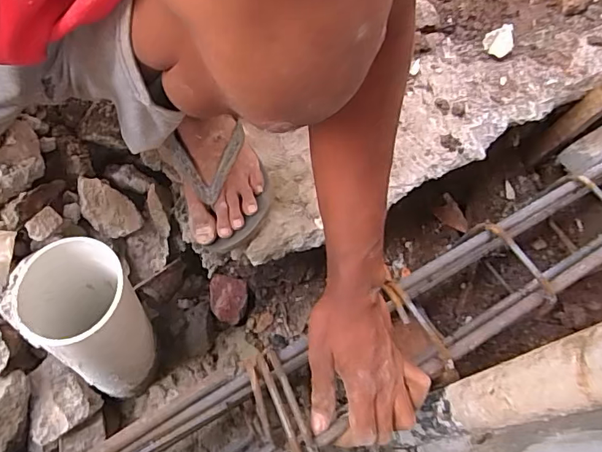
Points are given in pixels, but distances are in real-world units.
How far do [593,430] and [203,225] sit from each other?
0.388m

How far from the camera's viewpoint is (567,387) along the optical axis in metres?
0.352

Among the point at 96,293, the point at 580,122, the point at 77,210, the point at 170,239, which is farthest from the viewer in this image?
the point at 580,122

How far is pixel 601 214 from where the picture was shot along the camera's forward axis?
2.914ft

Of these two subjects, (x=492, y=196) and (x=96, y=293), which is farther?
(x=492, y=196)

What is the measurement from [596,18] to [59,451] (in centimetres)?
107.0

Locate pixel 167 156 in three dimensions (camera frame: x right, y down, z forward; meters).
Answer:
(-0.191, -0.100, 0.660)

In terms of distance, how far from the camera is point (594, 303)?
87.0 cm

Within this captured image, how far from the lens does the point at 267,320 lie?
757 mm

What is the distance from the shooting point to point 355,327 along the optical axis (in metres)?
0.481

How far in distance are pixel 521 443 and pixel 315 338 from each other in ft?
0.604

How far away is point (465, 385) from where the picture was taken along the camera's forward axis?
0.479 m

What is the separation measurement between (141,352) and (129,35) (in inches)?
18.24

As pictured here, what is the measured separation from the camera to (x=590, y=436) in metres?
0.382

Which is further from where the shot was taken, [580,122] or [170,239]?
[580,122]

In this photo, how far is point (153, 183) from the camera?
0.729 meters

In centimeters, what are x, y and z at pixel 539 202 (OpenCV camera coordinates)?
(28.1, -3.3, 63.3)

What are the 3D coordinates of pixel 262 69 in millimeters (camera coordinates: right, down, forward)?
(-17, -70, 208)

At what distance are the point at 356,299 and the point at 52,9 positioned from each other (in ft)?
1.180

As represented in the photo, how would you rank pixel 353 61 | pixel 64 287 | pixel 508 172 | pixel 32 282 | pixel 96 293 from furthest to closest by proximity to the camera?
pixel 508 172 → pixel 96 293 → pixel 64 287 → pixel 32 282 → pixel 353 61

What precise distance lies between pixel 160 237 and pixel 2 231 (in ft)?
0.753

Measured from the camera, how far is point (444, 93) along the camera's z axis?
2.418 feet

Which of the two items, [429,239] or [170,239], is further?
[429,239]
